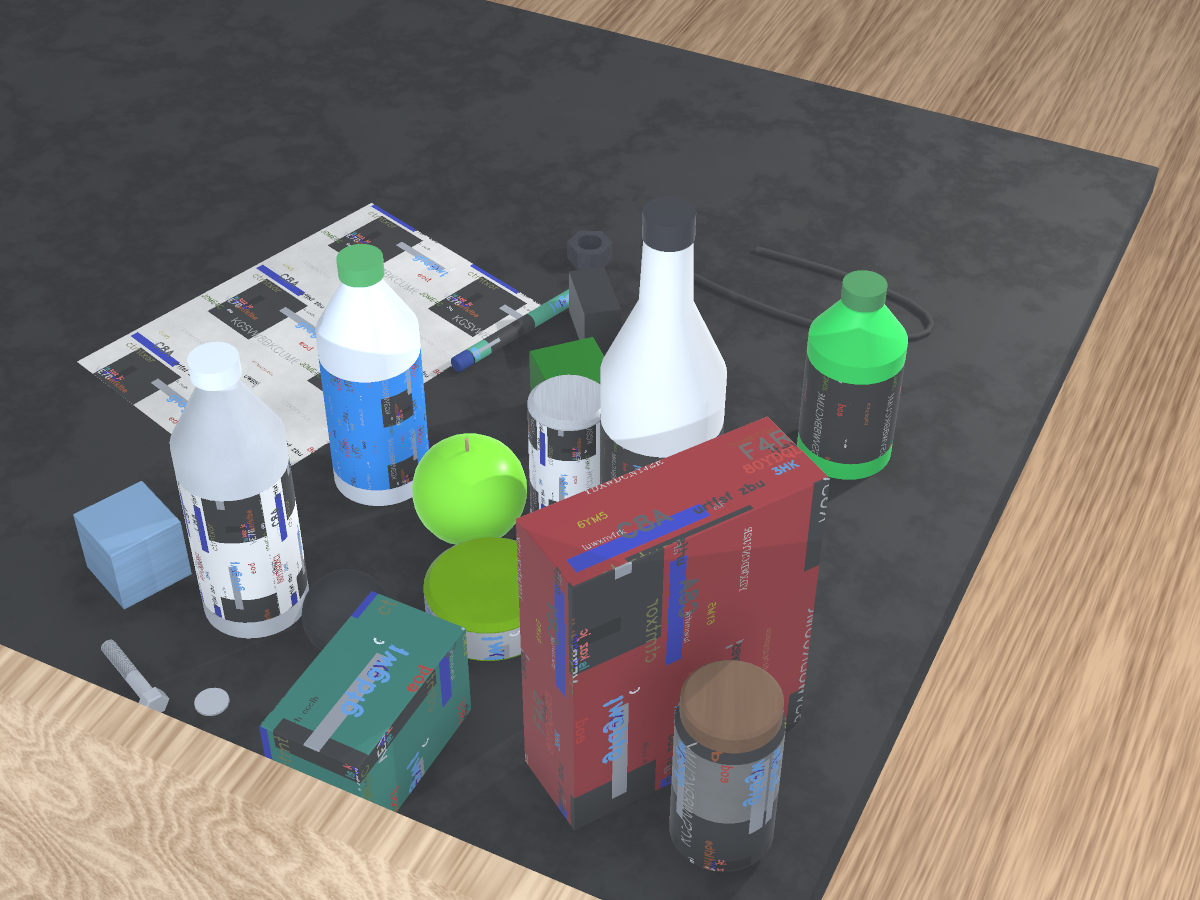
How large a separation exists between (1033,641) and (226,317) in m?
1.013

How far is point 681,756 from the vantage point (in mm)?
980

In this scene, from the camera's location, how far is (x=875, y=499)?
1263 mm

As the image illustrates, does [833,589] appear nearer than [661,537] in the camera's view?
No

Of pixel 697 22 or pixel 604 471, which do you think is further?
pixel 697 22

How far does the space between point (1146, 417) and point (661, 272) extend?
1.418 metres

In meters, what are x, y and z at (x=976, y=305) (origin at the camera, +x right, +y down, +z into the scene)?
(0.300, -0.115, 1.429)

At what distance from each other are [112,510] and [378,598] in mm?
214

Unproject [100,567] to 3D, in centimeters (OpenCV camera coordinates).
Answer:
(-32.9, 7.7, 118.1)

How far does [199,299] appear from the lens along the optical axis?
1430 millimetres

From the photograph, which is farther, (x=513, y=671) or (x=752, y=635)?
(x=513, y=671)

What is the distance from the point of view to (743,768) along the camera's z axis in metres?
0.962

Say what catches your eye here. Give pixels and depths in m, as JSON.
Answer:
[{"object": "box", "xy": [375, 703], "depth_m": 1.025}, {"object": "can", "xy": [478, 595], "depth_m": 1.145}]

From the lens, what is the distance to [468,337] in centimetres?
139.6

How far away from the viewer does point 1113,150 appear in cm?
272.3

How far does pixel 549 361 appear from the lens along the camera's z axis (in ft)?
4.254

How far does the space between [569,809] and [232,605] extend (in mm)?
262

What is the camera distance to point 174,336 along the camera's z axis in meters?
1.395
